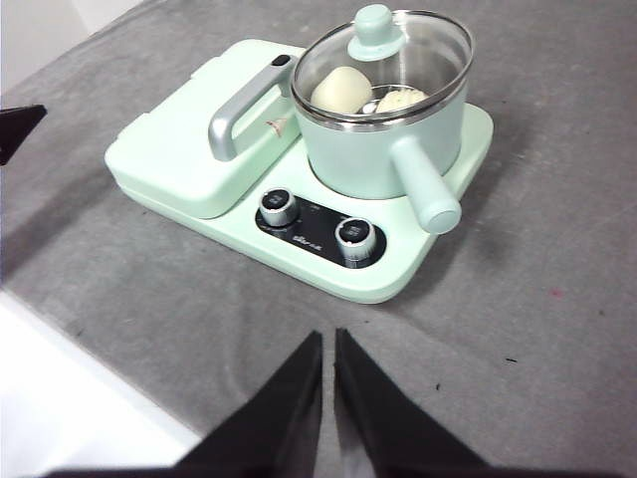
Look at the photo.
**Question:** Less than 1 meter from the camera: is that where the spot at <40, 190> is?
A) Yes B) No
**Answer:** A)

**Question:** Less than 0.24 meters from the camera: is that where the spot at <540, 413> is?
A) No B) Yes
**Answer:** A)

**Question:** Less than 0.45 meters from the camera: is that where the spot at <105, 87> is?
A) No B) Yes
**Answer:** A)

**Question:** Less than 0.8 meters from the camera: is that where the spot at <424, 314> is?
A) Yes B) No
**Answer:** A)

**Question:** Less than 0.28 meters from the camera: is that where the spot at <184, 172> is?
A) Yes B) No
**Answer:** B)

